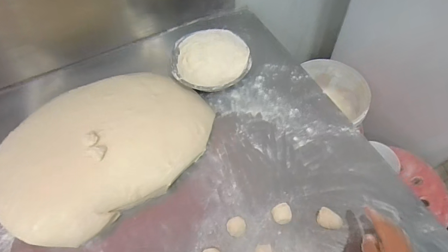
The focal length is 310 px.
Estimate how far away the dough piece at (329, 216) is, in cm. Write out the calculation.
Edges: (318, 211), (341, 227)
Physical span ≈ 4.8 cm
Span in pixels = sqrt((341 - 318)^2 + (227 - 211)^2) = 28 px
Depth = focal length * physical span / span in pixels = 310 * 4.8 / 28 = 53.1 cm
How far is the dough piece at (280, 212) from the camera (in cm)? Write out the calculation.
Edges: (281, 202), (281, 224)
Physical span ≈ 3.7 cm
Span in pixels = 224 - 202 = 22 px
Depth = focal length * physical span / span in pixels = 310 * 3.7 / 22 = 52.1 cm
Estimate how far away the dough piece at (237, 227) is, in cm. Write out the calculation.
Edges: (236, 216), (236, 237)
Physical span ≈ 3.5 cm
Span in pixels = 237 - 216 = 21 px
Depth = focal length * physical span / span in pixels = 310 * 3.5 / 21 = 51.7 cm
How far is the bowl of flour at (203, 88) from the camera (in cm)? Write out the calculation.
Edges: (170, 61), (252, 61)
Physical span ≈ 18.7 cm
Span in pixels = 252 - 170 = 82 px
Depth = focal length * physical span / span in pixels = 310 * 18.7 / 82 = 70.7 cm
